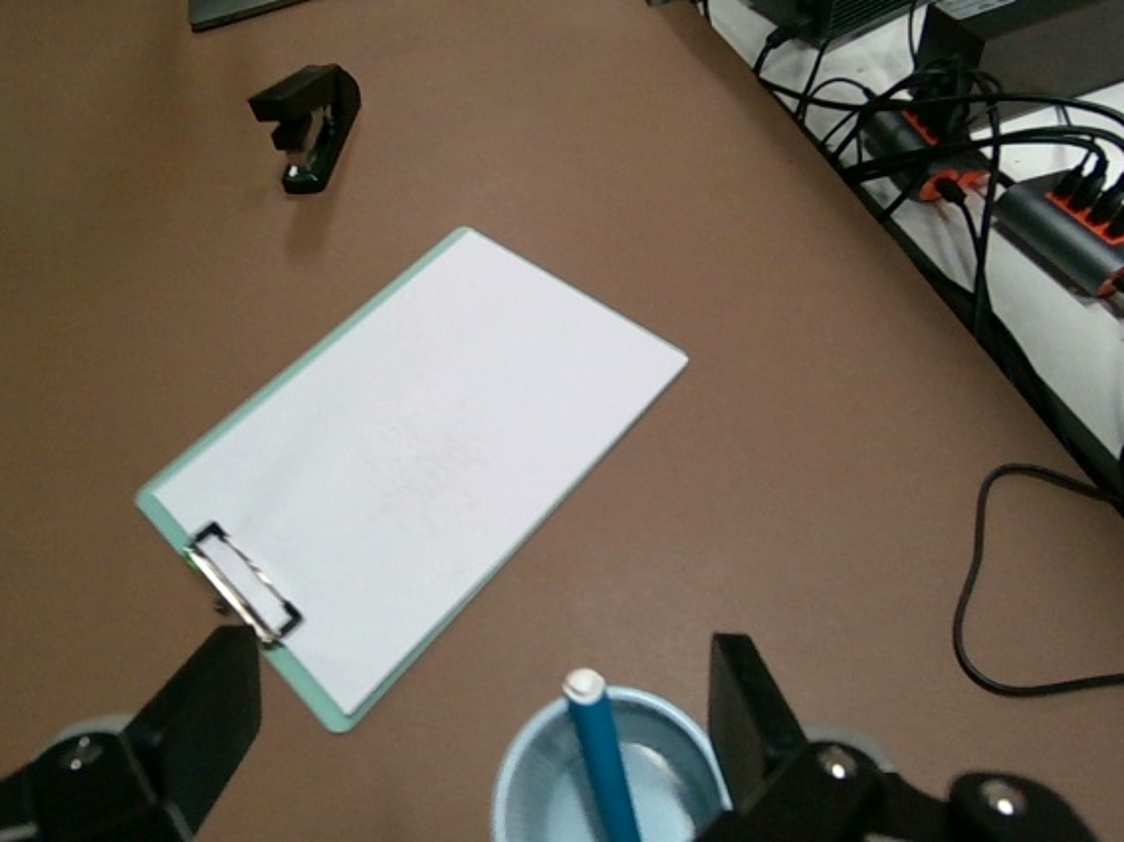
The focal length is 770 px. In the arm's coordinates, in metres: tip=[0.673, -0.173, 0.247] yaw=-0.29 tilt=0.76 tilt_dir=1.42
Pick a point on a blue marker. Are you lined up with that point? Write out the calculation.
Blue marker: pixel (583, 684)
Going straight down, the gripper lands at: (585, 795)
Error right in the image ≈ 0.009 m
Error up in the image ≈ 0.026 m
Image right, in the arm's axes = (cos(yaw), sin(yaw)) = (cos(-0.29), sin(-0.29)) = (0.958, -0.286)
Image up, in the arm's axes = (-sin(yaw), cos(yaw)) = (0.286, 0.958)
Move = error right · image right + error up · image up = 0.009 · (0.958, -0.286) + 0.026 · (0.286, 0.958) = (0.016, 0.022) m
Goal = tip + move = (0.673, -0.173) + (0.016, 0.022) = (0.689, -0.151) m
Distance to move = √(0.016² + 0.022²) = 0.027 m
Lined up (within 0.02 m)? 0.027 ≥ 0.02, so no
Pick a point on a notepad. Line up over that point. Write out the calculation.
Notepad: pixel (367, 490)
Going straight down, the gripper lands at: (585, 795)
Error right in the image ≈ -0.130 m
Error up in the image ≈ 0.176 m
Image right, in the arm's axes = (cos(yaw), sin(yaw)) = (cos(-0.29), sin(-0.29)) = (0.958, -0.286)
Image up, in the arm's axes = (-sin(yaw), cos(yaw)) = (0.286, 0.958)
Move = error right · image right + error up · image up = -0.130 · (0.958, -0.286) + 0.176 · (0.286, 0.958) = (-0.074, 0.206) m
Goal = tip + move = (0.673, -0.173) + (-0.074, 0.206) = (0.599, 0.033) m
Distance to move = √((-0.074)² + 0.206²) = 0.219 m
Already lined up (within 0.02 m)? 0.219 ≥ 0.02, so no
